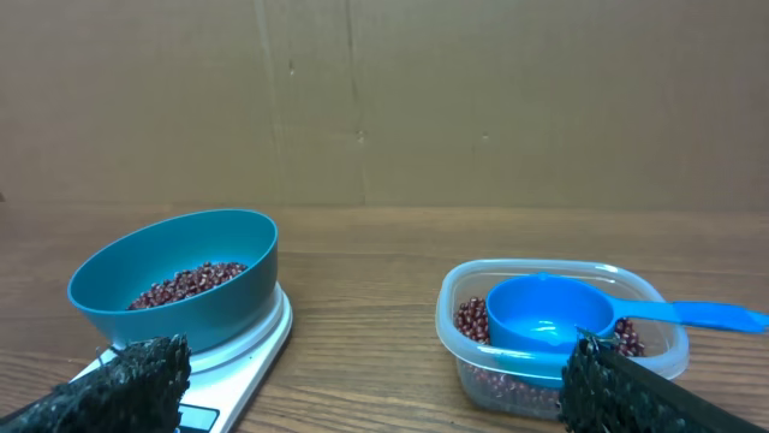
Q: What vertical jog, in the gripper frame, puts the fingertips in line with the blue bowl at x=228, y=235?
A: down 12.0 centimetres
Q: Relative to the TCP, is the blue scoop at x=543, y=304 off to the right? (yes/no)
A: yes
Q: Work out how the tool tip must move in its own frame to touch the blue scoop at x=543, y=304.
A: right 13.1 centimetres, down 12.7 centimetres, forward 18.7 centimetres
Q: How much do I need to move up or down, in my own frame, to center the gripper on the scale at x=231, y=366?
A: down 17.4 centimetres
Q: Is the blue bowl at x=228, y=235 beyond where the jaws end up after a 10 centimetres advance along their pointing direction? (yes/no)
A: yes
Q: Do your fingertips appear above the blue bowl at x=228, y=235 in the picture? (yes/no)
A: no
